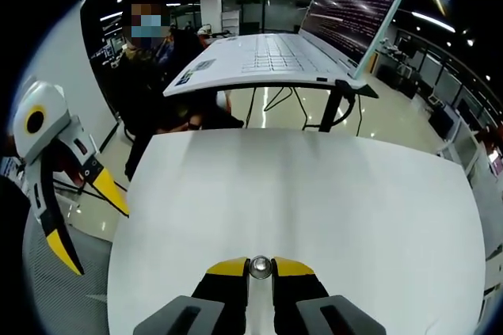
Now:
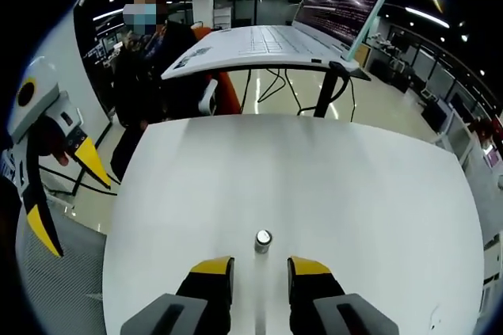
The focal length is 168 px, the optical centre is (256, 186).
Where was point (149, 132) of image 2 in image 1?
[154, 143]
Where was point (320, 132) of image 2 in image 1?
[325, 146]
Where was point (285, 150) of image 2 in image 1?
[288, 166]
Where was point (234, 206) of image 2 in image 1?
[236, 222]
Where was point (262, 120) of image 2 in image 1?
[267, 135]
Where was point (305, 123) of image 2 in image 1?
[310, 138]
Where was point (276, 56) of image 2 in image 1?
[280, 75]
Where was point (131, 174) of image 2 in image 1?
[138, 183]
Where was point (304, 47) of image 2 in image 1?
[310, 63]
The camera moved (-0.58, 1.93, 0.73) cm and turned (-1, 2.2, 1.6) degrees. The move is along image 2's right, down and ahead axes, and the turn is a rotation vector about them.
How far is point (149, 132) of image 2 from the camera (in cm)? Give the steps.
In image 1: (154, 143)
Lens distortion: too large to triangulate
Depth by eye ≈ 29.0 cm
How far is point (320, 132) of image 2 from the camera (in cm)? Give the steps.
In image 1: (325, 146)
Lens distortion: too large to triangulate
Depth by eye ≈ 29.1 cm
